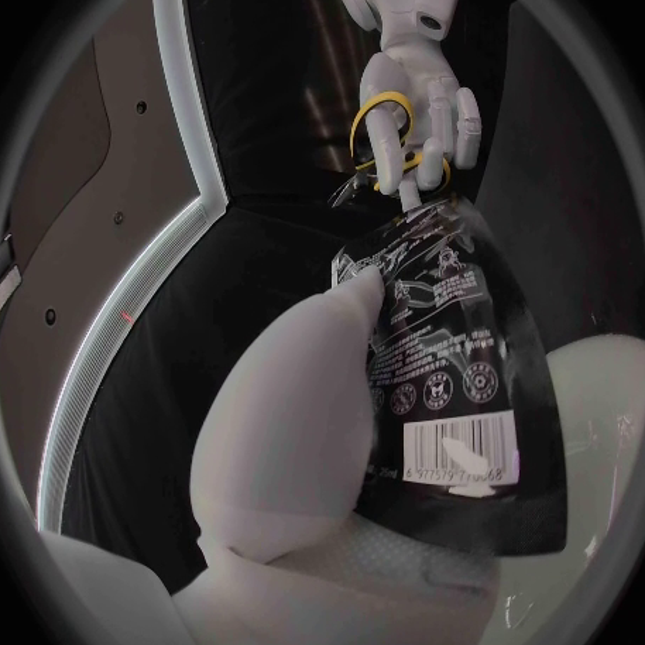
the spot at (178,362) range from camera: 75 cm
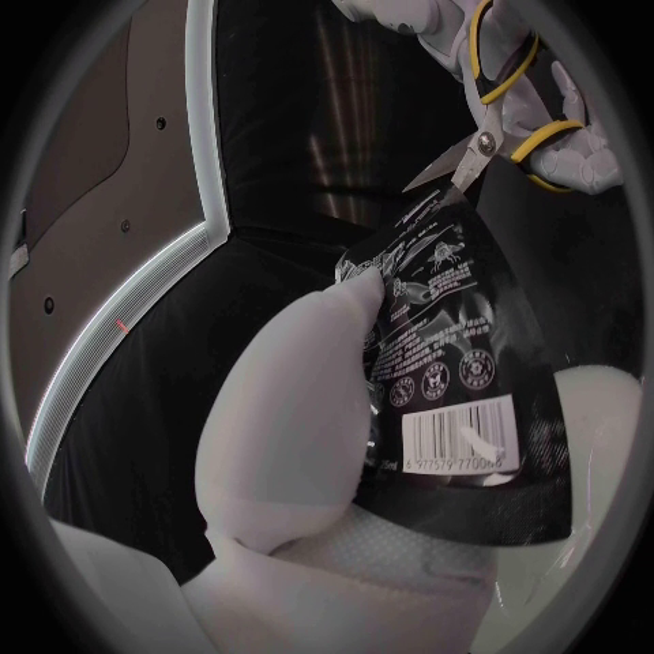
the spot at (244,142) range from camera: 93 cm
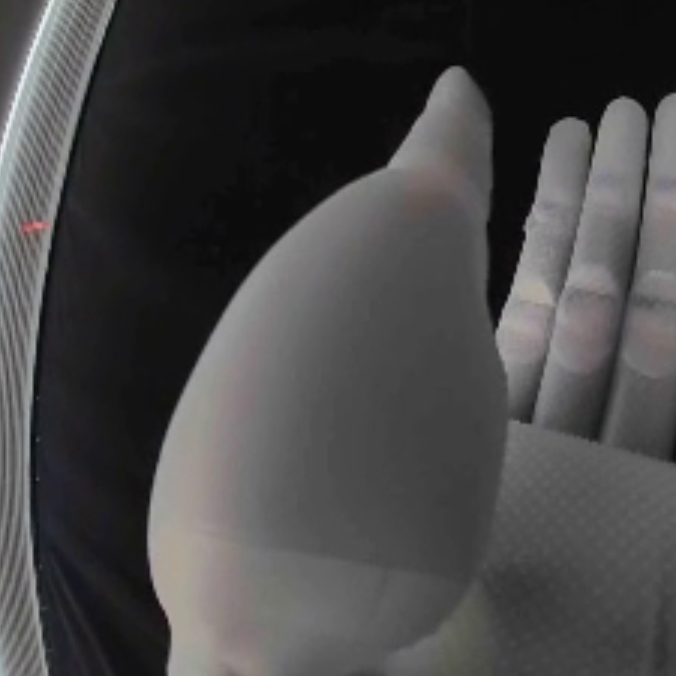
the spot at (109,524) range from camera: 86 cm
